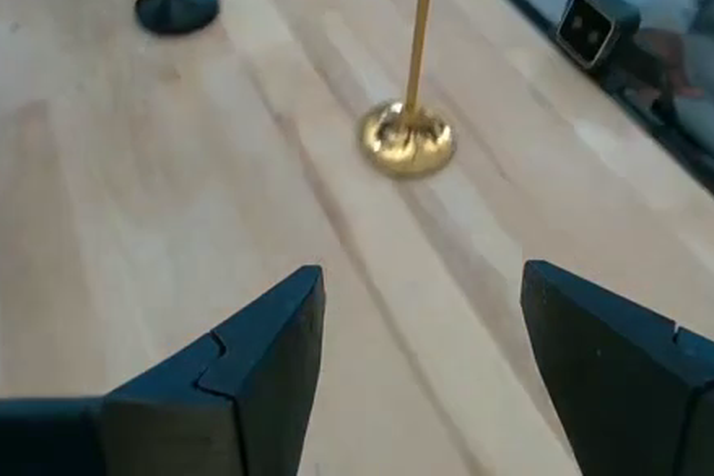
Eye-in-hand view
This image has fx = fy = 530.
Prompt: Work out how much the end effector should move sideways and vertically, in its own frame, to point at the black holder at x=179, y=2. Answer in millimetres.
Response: Shift 167 millimetres to the left and 53 millimetres up.

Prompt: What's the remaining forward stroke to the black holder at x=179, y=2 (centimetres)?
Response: Roughly 35.8 centimetres.

